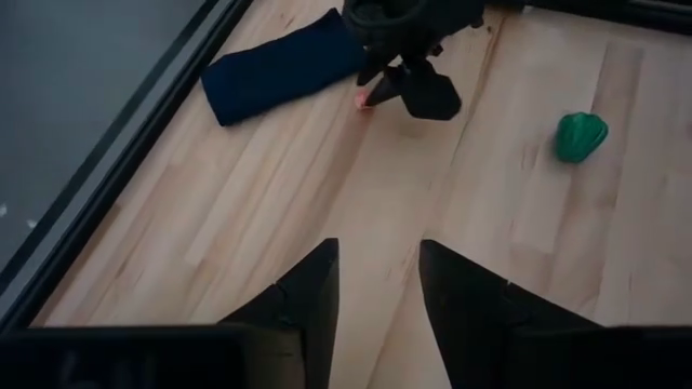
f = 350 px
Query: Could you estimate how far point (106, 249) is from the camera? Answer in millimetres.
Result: 435
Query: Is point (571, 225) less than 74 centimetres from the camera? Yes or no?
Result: Yes
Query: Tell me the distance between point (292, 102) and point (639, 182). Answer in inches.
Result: 17.3
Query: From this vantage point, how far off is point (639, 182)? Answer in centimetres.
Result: 40.0
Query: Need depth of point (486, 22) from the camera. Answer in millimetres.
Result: 511
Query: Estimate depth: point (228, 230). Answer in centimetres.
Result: 42.9
